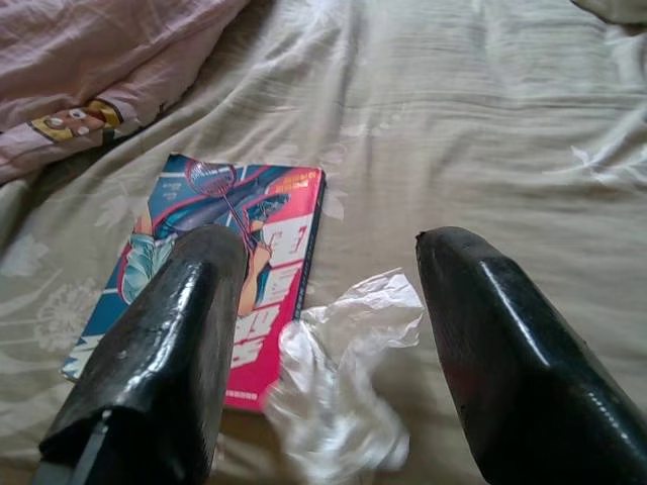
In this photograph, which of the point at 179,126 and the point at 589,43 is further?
the point at 589,43

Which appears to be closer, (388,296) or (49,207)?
(388,296)

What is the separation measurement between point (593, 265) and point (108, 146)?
0.47m

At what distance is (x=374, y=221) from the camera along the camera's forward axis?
360 millimetres

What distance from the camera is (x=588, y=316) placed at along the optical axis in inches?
12.01

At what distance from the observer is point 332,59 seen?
0.49m

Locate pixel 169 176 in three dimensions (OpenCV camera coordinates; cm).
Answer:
(-14.8, -5.9, 38.7)

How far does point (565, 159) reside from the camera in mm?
393

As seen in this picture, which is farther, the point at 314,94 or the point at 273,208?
the point at 314,94

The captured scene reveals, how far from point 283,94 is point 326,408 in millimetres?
335

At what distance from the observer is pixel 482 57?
1.597ft

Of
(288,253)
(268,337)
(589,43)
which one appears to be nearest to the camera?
(268,337)

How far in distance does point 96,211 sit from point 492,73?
0.45 metres

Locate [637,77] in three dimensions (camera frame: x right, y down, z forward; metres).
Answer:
(0.353, -0.182, 0.457)

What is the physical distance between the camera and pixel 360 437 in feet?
0.88

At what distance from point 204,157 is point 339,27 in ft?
0.85

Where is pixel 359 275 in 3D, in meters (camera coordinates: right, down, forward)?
(0.028, 0.030, 0.331)

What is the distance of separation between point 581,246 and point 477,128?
15.6 cm

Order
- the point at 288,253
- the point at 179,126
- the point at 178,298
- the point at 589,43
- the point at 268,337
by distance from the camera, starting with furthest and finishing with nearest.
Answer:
the point at 589,43
the point at 179,126
the point at 288,253
the point at 268,337
the point at 178,298

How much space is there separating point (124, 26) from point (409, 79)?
12.30 inches

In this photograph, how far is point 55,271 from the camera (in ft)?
1.15

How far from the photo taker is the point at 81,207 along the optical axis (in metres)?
0.38

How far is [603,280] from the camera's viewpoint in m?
0.32
